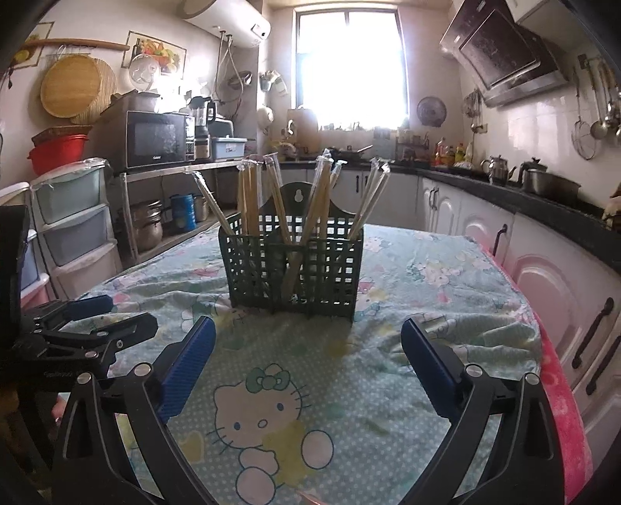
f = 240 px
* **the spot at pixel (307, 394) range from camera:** 19.4 cm.
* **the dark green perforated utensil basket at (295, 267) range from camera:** 28.7 cm.
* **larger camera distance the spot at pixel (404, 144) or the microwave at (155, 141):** The spot at pixel (404, 144).
